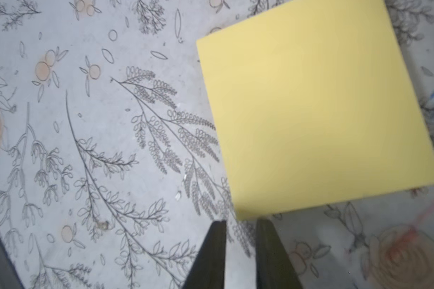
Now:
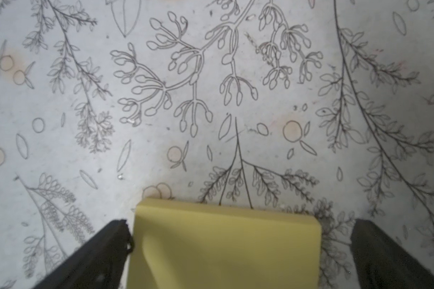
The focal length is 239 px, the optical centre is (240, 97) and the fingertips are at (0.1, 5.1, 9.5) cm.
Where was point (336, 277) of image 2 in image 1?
[417, 27]
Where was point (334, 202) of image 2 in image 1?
out of view
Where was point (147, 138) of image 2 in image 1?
[189, 0]
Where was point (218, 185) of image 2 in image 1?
[261, 4]
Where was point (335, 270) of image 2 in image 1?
[413, 21]
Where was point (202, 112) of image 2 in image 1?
out of view
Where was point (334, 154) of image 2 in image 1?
out of view
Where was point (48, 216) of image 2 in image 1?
[141, 96]
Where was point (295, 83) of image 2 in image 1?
out of view
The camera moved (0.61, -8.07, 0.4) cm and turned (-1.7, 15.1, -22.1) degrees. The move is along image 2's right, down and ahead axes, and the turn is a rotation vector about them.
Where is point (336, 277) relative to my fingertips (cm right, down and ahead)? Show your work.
Match in image 1: (417, 27)
Lens distortion: small, but non-square pixels can throw off triangulation
Estimated depth: about 10.7 cm
Right of the camera: about 4.3 cm
Down from the camera: about 7.5 cm
From the fingertips = (right, down, depth) - fingertips = (4.3, 7.5, 10.7) - (0.1, 5.1, 9.5) = (4.2, 2.4, 1.2) cm
If I closed now, would that point be between the fingertips? no
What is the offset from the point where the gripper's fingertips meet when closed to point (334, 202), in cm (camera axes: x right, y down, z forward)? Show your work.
Match in image 1: out of view, so can't triangulate
Estimated depth: about 10.9 cm
Right of the camera: about 4.3 cm
Down from the camera: about 4.5 cm
From the fingertips = (right, down, depth) - fingertips = (4.3, 4.5, 10.9) - (0.1, 5.1, 9.5) = (4.2, -0.6, 1.4) cm
If I closed now, would that point be between the fingertips? no
